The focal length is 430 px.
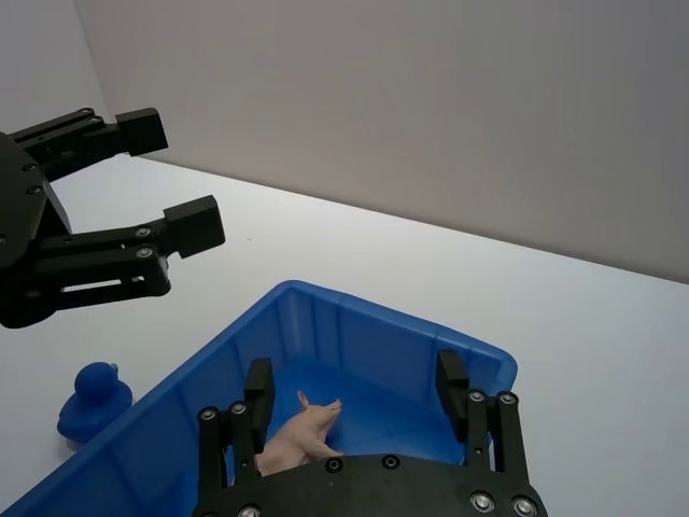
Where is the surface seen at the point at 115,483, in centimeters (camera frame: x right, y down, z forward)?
(-12.2, 12.0, 22.5)

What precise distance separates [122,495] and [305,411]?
11.3cm

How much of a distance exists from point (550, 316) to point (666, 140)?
193mm

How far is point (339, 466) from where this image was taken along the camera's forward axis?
110mm

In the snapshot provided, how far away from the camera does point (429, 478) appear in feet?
0.34

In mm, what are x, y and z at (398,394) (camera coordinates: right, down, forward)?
(42, 102, 319)

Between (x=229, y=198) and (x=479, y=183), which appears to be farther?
(x=229, y=198)

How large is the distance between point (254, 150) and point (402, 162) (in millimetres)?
249

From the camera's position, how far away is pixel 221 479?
0.13 metres

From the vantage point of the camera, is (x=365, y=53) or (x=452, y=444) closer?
(x=452, y=444)

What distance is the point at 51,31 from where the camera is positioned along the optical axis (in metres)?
0.69

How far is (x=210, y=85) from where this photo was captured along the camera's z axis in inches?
25.39

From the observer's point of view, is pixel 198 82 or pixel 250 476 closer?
pixel 250 476

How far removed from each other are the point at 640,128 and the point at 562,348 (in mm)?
220

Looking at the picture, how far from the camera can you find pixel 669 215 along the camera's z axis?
414 millimetres

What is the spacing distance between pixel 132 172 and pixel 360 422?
0.64m

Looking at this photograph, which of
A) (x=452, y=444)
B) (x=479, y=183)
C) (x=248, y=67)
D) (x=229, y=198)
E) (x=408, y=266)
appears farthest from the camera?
(x=229, y=198)

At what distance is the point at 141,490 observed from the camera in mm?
242

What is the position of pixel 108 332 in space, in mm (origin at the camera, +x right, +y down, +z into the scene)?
(-225, 70, 404)

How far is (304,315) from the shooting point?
33.3cm

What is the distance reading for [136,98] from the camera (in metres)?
0.76

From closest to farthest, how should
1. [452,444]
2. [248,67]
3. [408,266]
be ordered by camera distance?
1. [452,444]
2. [408,266]
3. [248,67]

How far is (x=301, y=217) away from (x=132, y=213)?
25.0cm
